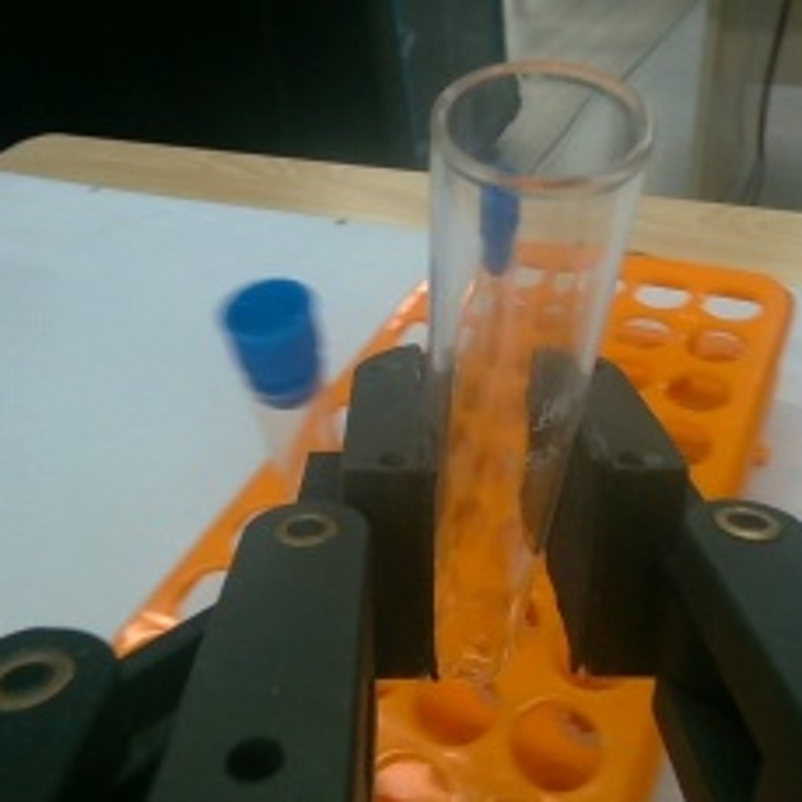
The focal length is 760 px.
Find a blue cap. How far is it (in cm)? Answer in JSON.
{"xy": [271, 309], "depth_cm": 13.0}
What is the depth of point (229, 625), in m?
0.06
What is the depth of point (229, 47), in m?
1.27
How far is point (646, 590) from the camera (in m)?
0.08
